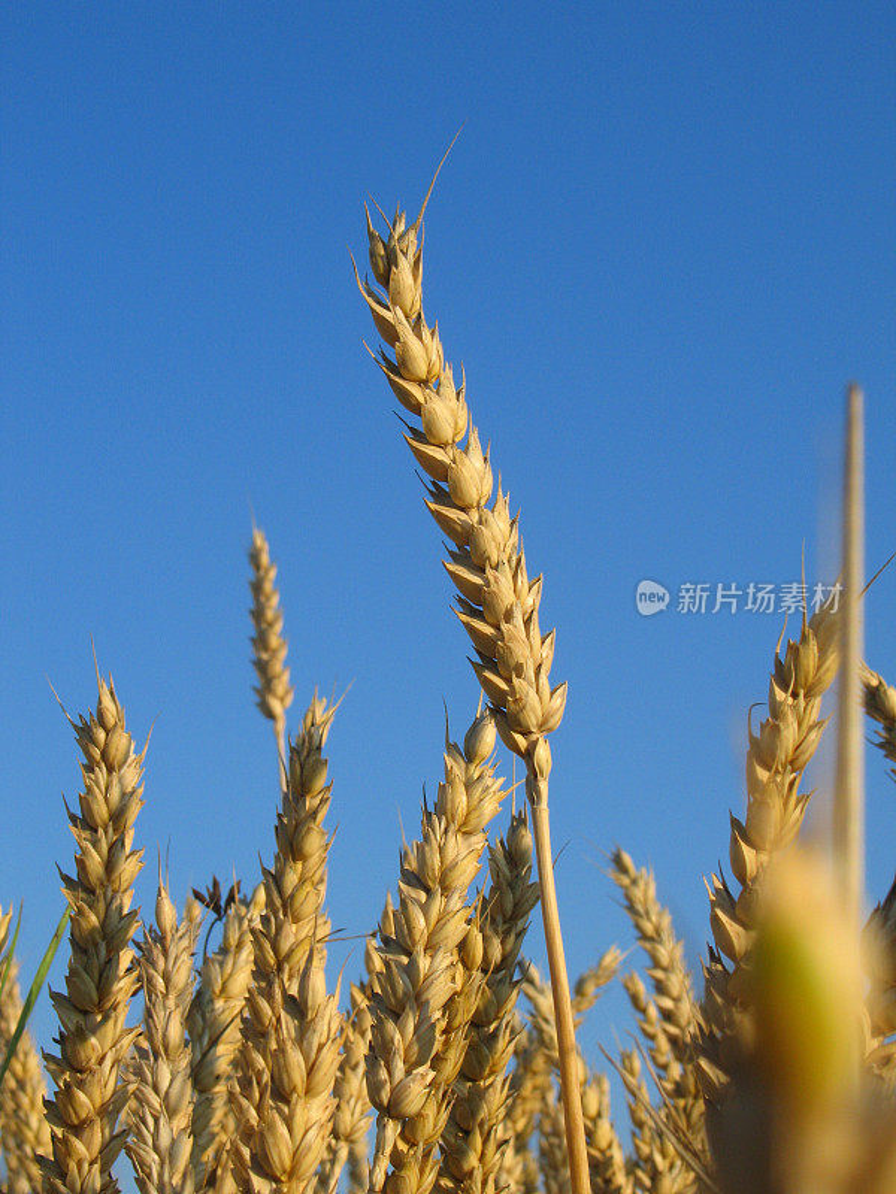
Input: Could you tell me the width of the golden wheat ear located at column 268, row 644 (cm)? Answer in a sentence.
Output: Edge to edge, the golden wheat ear located at column 268, row 644 spans 1.4 cm.
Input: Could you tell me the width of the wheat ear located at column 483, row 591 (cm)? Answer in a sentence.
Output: Edge to edge, the wheat ear located at column 483, row 591 spans 1.3 cm.
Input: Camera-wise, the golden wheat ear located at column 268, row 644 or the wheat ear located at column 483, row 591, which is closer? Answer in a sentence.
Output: From the camera's viewpoint, the closer of the golden wheat ear located at column 268, row 644 and the wheat ear located at column 483, row 591 is the wheat ear.
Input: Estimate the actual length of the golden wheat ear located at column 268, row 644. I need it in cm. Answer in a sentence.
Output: From one end to the other, the golden wheat ear located at column 268, row 644 is roughly 10.5 cm.
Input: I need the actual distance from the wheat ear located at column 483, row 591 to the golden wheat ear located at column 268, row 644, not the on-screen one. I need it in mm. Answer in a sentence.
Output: The 3D distance between the wheat ear located at column 483, row 591 and the golden wheat ear located at column 268, row 644 comes to 396 mm.
